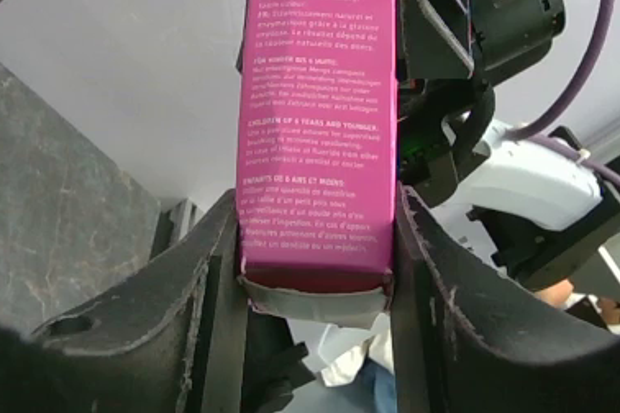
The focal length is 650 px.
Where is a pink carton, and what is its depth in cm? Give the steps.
Location: (315, 130)
Opposite edges: (247, 20), (395, 25)
Span in pixels = √((395 - 247)² + (25 - 20)²) = 148 px
Real span ≈ 3.2 cm
Depth = focal length × real span / span in pixels = 650 × 3.2 / 148 = 14.1 cm
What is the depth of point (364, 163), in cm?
12.5
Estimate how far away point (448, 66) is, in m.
0.211
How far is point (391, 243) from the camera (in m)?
0.119
